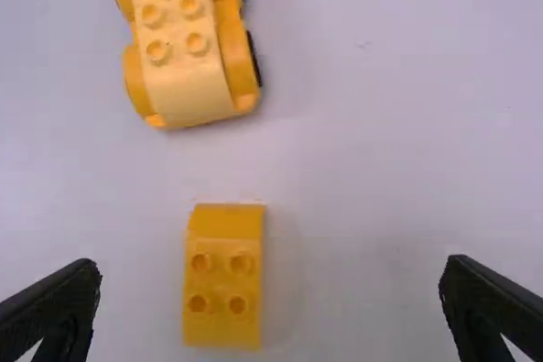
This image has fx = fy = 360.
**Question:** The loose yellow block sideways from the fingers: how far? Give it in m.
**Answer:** left 0.019

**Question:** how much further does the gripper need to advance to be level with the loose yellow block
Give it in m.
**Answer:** 0.033

